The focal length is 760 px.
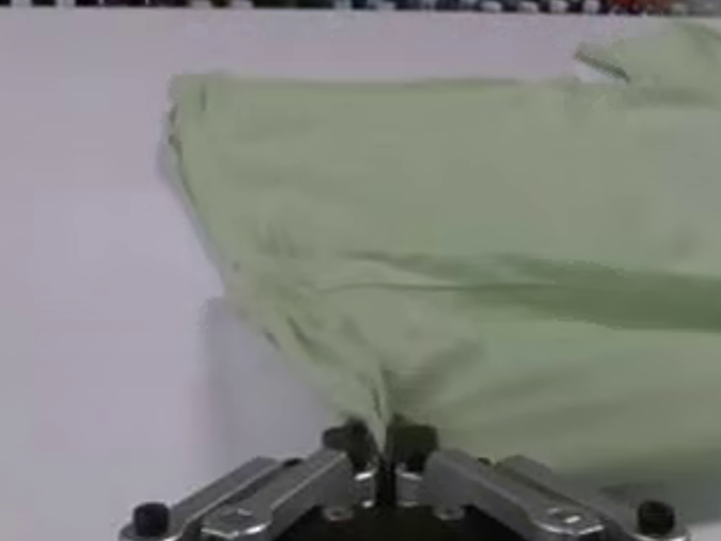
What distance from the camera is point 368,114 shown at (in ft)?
1.433

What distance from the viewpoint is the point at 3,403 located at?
0.259m

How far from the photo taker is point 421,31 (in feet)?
2.006

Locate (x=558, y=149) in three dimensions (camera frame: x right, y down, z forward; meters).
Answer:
(0.111, -0.069, 0.434)

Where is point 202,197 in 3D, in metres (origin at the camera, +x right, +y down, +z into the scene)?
(-0.075, -0.034, 0.357)

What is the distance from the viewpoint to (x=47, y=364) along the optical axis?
276mm

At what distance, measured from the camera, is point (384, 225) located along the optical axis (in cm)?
35.2

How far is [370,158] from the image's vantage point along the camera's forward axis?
0.400m

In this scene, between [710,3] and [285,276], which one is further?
[710,3]

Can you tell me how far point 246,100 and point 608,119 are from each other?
221mm

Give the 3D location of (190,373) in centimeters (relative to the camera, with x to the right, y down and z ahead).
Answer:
(-6.3, 3.8, 28.1)

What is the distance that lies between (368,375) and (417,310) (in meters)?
0.036

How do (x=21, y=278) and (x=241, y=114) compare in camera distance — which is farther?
(x=241, y=114)

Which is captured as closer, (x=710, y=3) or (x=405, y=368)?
(x=405, y=368)

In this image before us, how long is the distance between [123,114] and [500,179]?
0.719 feet

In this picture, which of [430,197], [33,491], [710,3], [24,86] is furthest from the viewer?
[710,3]

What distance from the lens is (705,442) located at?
25.9 cm

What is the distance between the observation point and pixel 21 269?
1.035 ft

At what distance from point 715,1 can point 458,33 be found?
130.5 centimetres

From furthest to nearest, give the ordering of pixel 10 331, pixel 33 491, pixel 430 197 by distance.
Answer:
pixel 430 197 > pixel 10 331 > pixel 33 491

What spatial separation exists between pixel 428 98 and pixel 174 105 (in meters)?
0.152

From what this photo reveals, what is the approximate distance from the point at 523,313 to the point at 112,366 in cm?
16.0

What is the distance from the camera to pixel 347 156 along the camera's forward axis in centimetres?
40.0
